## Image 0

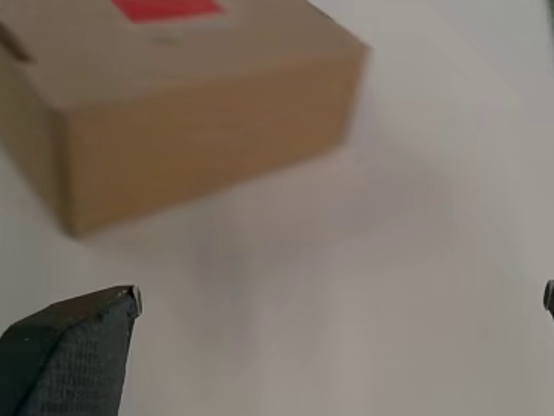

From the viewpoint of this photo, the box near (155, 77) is two hundred nineteen millimetres away.
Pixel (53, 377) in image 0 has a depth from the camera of sixty-nine millimetres.
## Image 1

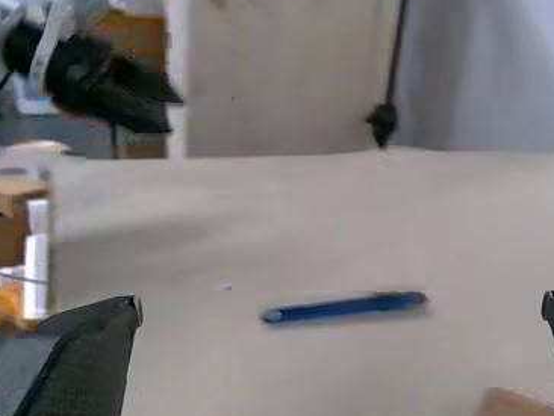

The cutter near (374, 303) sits four hundred twelve millimetres from the camera.
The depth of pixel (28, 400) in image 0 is sixty-four millimetres.
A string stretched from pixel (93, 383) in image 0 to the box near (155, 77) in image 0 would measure one hundred fifty-six millimetres.
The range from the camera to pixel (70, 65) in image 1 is four hundred sixty-seven millimetres.
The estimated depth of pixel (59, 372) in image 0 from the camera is seventy-one millimetres.
